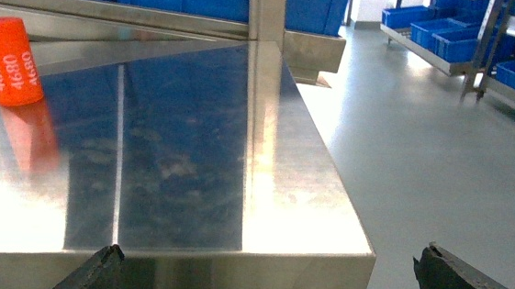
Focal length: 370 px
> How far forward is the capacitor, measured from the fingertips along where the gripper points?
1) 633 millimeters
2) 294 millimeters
2)
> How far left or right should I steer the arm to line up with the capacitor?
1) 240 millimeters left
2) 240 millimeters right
1)
